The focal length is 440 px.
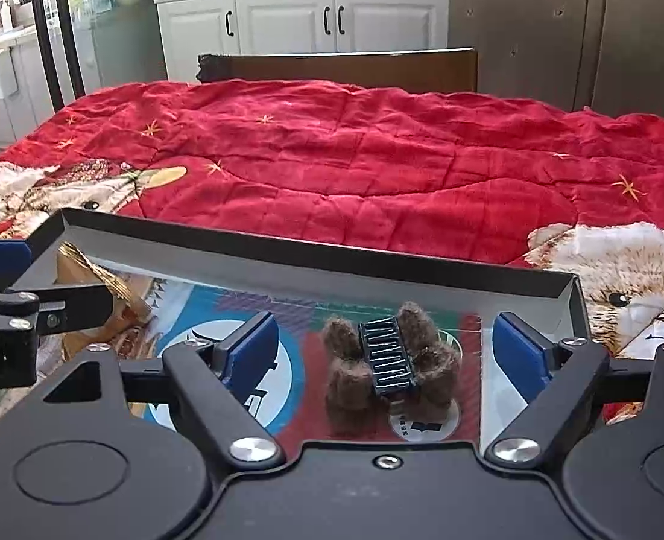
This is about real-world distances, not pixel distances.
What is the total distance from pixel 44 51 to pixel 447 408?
194.8 cm

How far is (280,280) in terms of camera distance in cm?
23.8

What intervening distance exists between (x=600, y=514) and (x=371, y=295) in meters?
0.19

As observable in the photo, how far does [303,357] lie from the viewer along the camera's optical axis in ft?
0.69

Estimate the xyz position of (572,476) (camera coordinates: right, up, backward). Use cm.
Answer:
(3.0, -2.8, -4.8)

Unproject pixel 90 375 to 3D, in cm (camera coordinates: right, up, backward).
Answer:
(-5.0, -2.3, -8.2)

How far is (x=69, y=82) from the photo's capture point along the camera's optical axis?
5.141 ft

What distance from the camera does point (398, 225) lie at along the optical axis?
290 mm

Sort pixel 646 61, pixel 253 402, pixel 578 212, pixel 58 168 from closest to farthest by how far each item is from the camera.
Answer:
pixel 253 402 → pixel 578 212 → pixel 58 168 → pixel 646 61

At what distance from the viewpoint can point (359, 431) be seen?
18.1 centimetres

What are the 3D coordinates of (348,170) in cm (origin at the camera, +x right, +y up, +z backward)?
(1.3, 7.9, -35.3)

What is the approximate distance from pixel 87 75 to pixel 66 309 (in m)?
2.03

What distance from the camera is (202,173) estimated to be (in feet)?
1.23

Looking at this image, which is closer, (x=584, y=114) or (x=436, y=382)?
(x=436, y=382)

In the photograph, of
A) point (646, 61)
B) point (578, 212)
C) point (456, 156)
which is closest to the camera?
point (578, 212)

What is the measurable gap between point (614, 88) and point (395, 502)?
4.476 ft

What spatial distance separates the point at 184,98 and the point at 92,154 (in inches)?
5.62

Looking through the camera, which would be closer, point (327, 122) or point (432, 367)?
point (432, 367)

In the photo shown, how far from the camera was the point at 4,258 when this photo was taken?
0.19 m

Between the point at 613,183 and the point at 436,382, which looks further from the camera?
the point at 613,183

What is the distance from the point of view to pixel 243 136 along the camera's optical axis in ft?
1.35

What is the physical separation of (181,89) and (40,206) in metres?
0.26

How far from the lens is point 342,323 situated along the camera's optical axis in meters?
0.18
